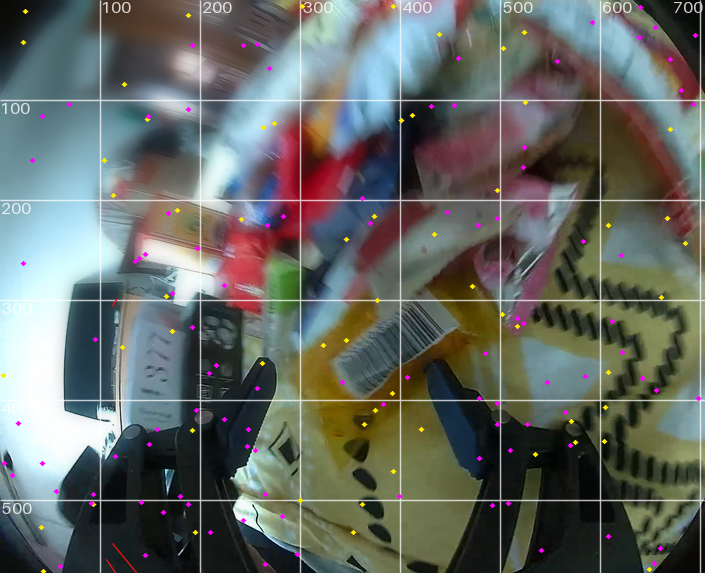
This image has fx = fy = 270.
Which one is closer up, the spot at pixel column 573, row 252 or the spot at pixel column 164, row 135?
spot at pixel column 573, row 252

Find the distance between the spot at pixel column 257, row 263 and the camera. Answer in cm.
24.9

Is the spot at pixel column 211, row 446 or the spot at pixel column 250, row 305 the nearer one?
spot at pixel column 211, row 446

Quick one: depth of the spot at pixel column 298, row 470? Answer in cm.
19.6

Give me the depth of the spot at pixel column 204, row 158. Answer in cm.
165.0

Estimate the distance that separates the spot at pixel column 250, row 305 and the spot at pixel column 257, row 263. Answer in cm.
5.1

